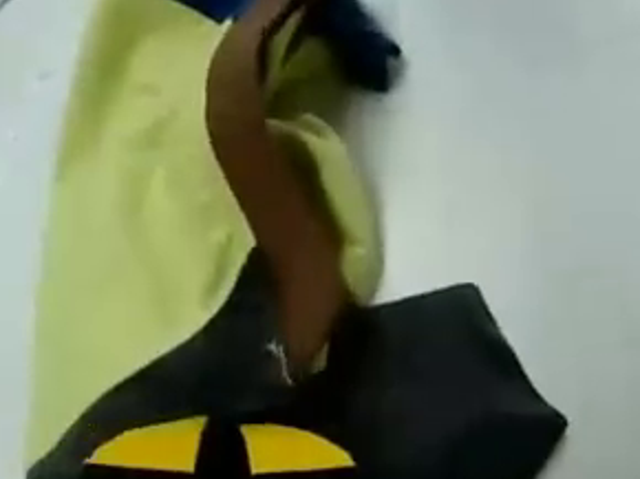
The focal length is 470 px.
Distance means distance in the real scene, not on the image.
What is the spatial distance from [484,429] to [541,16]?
19.4cm

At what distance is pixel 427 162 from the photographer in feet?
0.585

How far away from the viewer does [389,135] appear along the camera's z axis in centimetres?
19.0

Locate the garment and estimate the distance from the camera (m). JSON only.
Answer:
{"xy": [151, 157], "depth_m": 0.162}

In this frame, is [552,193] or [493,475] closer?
[493,475]

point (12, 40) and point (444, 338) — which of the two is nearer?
point (444, 338)

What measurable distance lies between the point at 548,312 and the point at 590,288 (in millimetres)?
17

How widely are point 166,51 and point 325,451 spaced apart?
0.159 m

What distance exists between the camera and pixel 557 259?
0.469 feet

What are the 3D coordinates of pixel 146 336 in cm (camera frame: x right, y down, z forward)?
(-5.2, 3.1, 13.5)

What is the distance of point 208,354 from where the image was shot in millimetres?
119

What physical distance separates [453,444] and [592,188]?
101mm

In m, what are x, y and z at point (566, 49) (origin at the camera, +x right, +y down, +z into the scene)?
(0.121, -0.083, 0.186)

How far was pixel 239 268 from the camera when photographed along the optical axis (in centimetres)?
13.5

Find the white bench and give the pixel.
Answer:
(636, 124)

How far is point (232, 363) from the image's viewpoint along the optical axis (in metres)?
0.119

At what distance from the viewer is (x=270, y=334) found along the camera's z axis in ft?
0.402

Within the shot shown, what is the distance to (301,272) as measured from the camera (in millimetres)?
129
